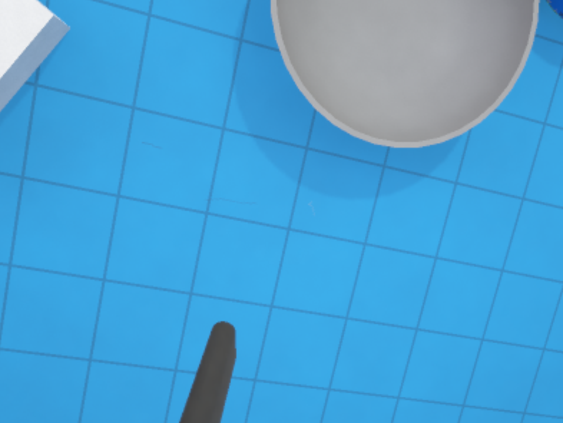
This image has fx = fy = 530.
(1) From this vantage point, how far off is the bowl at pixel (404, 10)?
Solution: 30.8 centimetres
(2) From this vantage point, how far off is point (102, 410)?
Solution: 32.2 centimetres
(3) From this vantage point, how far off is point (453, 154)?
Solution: 32.9 centimetres
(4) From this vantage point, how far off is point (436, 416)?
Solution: 35.5 centimetres
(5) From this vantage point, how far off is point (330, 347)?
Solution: 33.7 centimetres
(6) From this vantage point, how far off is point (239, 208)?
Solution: 31.6 centimetres
